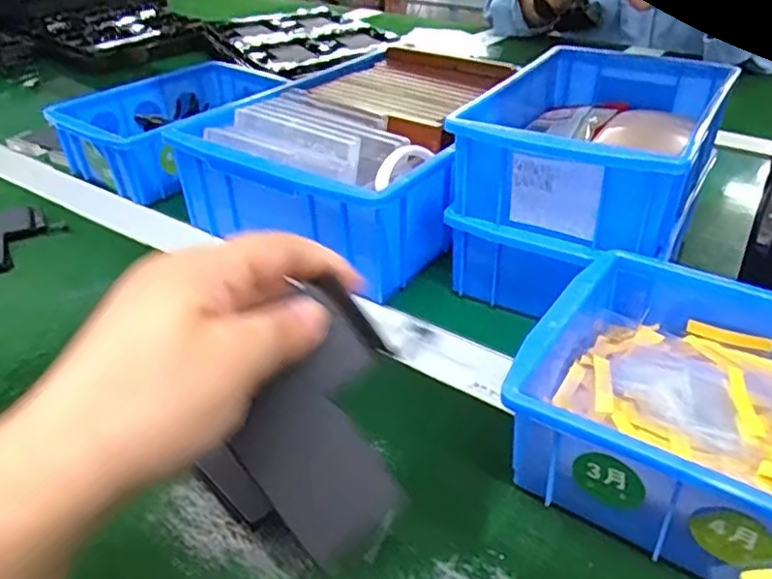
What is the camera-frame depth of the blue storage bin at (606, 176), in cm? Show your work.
Opposite edges: (443, 124), (720, 124)
True span across the view ≈ 18.3 cm
Span in pixels = 720 − 443 = 277 px
Focal length ≈ 640 px
Depth = focal length × true span ÷ span in pixels = 640 × 18.3 ÷ 277 = 42.3 cm
